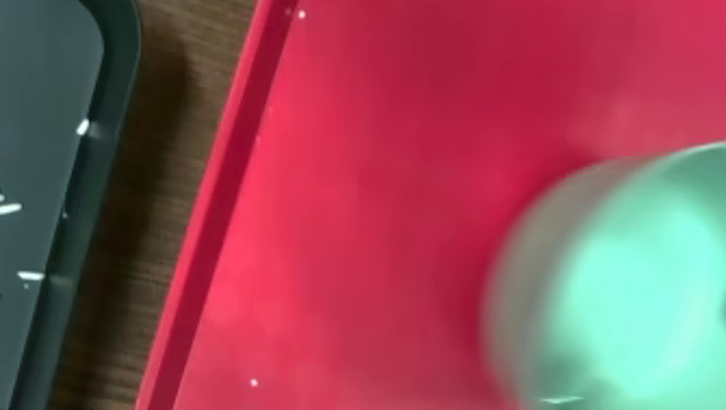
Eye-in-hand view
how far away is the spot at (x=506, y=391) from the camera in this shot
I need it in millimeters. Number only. 266
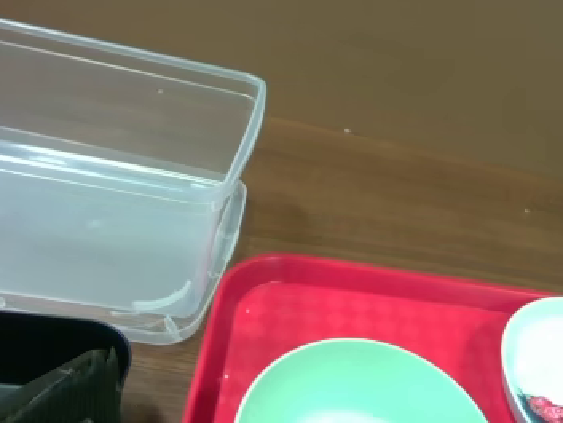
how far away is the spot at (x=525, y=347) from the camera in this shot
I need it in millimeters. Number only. 336
